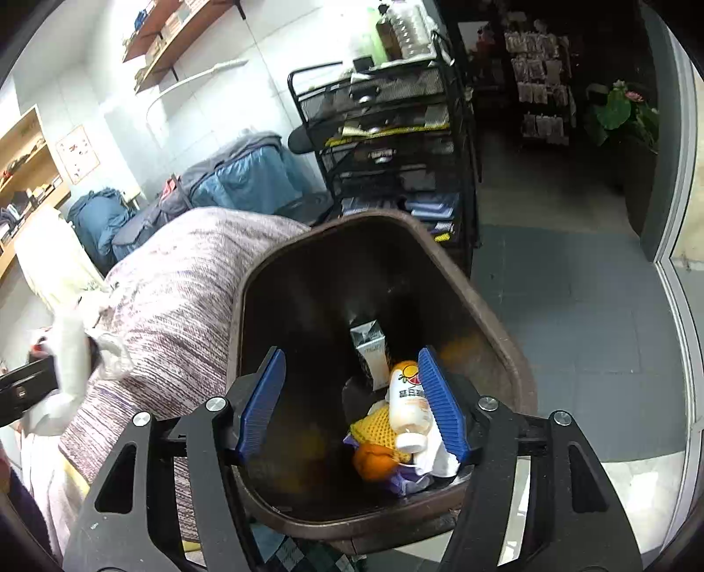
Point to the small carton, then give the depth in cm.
372,352, 39.6 centimetres
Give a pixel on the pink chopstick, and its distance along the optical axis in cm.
I can't spot any pink chopstick.
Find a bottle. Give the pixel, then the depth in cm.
412,405, 34.4 centimetres
